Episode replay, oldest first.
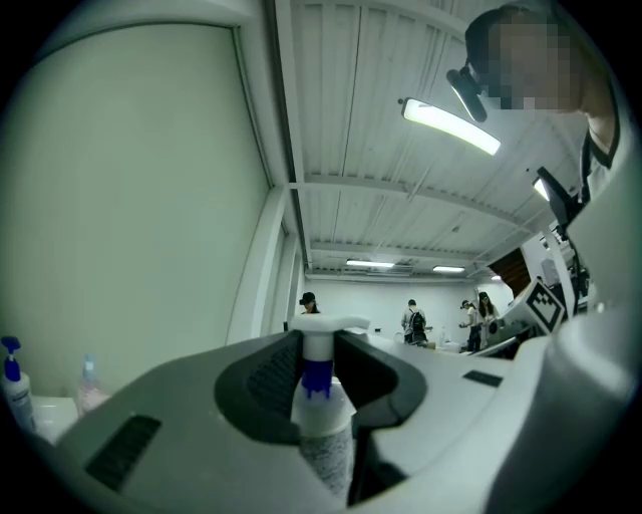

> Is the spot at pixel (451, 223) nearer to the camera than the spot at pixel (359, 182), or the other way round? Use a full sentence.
The nearer to the camera, of the spot at pixel (359, 182) and the spot at pixel (451, 223), is the spot at pixel (359, 182).
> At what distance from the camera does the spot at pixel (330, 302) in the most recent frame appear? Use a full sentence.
The distance between the lens and the spot at pixel (330, 302) in the most recent frame is 3.92 metres.
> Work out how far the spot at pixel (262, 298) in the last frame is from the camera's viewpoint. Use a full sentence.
In camera coordinates, the spot at pixel (262, 298) in the last frame has a depth of 1.23 metres.
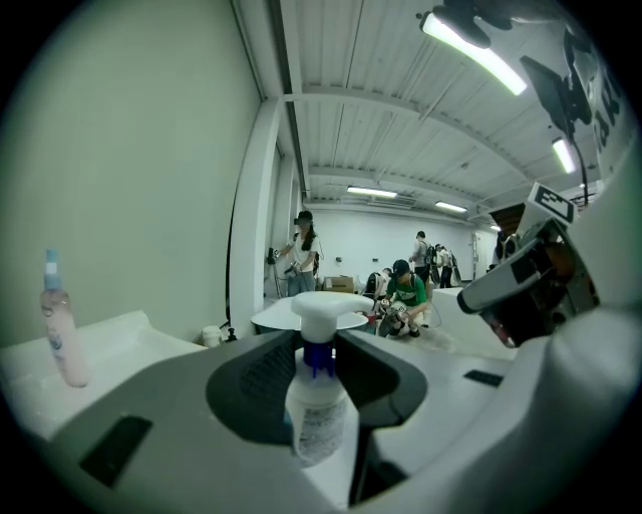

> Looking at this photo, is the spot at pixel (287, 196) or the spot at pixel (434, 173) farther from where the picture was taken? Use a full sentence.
Between the spot at pixel (287, 196) and the spot at pixel (434, 173), the greater distance from the camera belongs to the spot at pixel (434, 173).
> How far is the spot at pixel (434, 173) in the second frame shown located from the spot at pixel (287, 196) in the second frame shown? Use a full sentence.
A straight line from the spot at pixel (434, 173) in the second frame shown to the spot at pixel (287, 196) in the second frame shown would be 2.99 metres long.
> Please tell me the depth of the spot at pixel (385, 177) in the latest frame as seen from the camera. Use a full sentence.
The camera sees the spot at pixel (385, 177) in the latest frame at a depth of 2.75 metres.
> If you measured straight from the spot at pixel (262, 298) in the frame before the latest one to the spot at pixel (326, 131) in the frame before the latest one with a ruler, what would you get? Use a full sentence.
A straight line from the spot at pixel (262, 298) in the frame before the latest one to the spot at pixel (326, 131) in the frame before the latest one would be 1.76 metres long.
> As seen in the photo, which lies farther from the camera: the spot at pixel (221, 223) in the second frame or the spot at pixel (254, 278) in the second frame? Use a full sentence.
Of the spot at pixel (221, 223) in the second frame and the spot at pixel (254, 278) in the second frame, the one farther from the camera is the spot at pixel (254, 278) in the second frame.
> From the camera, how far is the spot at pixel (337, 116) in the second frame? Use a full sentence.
The spot at pixel (337, 116) in the second frame is at a depth of 1.56 metres.
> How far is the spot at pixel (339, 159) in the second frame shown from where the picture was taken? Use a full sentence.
The camera sees the spot at pixel (339, 159) in the second frame shown at a depth of 2.49 metres.
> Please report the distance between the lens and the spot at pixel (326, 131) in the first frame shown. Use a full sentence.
From the lens, the spot at pixel (326, 131) in the first frame shown is about 1.31 metres away.
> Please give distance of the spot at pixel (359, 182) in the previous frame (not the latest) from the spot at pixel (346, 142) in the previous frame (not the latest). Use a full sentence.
The spot at pixel (359, 182) in the previous frame (not the latest) and the spot at pixel (346, 142) in the previous frame (not the latest) are 0.51 metres apart.
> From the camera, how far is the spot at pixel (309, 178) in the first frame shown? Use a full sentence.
The distance from the camera to the spot at pixel (309, 178) in the first frame shown is 1.75 metres.
